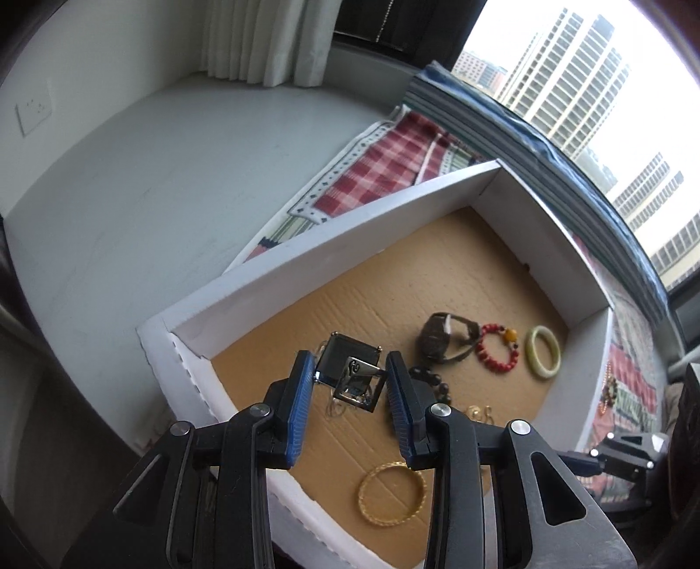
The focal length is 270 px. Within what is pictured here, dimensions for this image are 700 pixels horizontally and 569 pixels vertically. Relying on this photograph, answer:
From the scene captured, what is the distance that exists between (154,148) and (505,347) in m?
0.630

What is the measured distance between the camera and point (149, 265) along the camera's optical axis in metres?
0.247

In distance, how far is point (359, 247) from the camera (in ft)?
0.821

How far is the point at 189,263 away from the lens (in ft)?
0.860

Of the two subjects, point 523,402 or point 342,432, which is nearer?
point 342,432

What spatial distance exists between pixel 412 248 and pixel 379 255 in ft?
0.163

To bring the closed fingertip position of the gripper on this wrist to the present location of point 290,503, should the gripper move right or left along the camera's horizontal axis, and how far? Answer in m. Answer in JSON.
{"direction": "left", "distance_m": 0.030}

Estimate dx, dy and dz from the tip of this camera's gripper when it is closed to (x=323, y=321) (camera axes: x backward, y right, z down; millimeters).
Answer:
(-130, -24, -4)

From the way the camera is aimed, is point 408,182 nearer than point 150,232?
No

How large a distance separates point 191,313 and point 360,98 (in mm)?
652

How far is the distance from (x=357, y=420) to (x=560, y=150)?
0.833 m

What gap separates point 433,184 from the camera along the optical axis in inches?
9.93

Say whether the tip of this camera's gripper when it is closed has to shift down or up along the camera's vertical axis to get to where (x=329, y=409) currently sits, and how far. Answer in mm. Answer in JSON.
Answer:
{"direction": "down", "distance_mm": 71}

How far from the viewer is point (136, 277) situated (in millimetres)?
236

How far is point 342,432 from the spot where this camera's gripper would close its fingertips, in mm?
126

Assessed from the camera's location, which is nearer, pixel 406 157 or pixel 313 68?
pixel 406 157

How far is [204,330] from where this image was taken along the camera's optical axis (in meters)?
0.164

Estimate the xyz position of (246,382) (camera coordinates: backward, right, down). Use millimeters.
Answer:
(-217, -89, 81)

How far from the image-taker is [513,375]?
284 millimetres

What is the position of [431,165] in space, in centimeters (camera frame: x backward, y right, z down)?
(-45.3, 15.7, -23.4)

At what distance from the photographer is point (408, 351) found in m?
0.268

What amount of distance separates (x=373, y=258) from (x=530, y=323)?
25.8 cm

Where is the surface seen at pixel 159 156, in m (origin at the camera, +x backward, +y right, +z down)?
(-0.327, -0.311, -0.222)

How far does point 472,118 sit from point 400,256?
0.446m

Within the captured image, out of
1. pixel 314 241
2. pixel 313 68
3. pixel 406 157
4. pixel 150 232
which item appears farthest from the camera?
pixel 313 68

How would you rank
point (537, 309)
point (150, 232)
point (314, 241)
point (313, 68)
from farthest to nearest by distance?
1. point (313, 68)
2. point (537, 309)
3. point (150, 232)
4. point (314, 241)

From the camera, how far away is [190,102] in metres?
0.417
